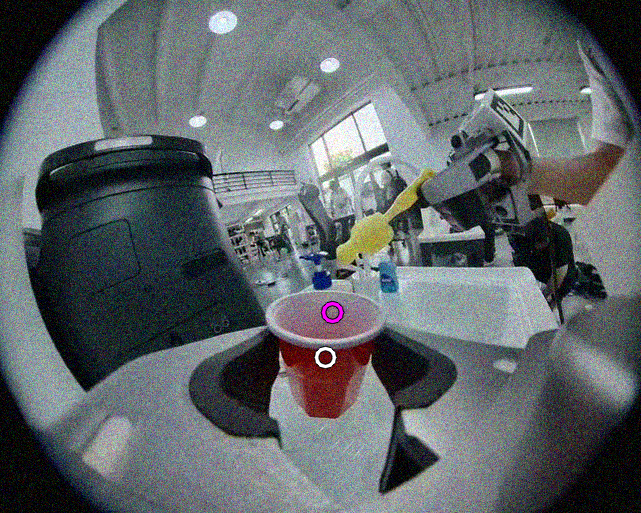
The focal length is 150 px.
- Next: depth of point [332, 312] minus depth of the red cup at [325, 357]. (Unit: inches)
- 1.5 inches
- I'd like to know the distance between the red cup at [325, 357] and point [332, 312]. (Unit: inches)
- 1.6 inches
